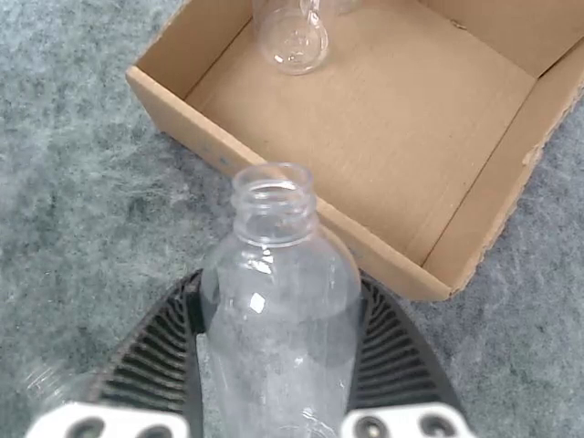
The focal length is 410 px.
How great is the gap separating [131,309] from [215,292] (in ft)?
0.347

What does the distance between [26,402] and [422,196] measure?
0.217m

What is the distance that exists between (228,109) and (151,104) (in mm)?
51

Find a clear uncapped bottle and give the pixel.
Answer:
[278,292]

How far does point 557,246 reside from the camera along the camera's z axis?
0.738ft

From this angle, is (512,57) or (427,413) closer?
(427,413)

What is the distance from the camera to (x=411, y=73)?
23.9 cm

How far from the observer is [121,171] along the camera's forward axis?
0.704ft

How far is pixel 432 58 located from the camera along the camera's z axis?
9.54 inches

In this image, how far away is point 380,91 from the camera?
0.235m

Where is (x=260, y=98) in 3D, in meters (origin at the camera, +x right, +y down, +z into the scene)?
(-0.022, -0.068, 0.229)

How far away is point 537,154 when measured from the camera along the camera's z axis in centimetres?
17.4

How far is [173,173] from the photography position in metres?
0.216

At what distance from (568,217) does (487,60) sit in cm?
10.1

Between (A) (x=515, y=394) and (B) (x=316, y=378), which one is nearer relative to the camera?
(B) (x=316, y=378)

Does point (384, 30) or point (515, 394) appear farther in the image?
point (384, 30)

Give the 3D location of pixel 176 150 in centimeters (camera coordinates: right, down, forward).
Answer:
(-6.6, -3.7, 21.9)

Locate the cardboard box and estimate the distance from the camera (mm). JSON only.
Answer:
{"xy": [365, 164], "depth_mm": 224}

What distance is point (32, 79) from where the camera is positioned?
22.4 cm
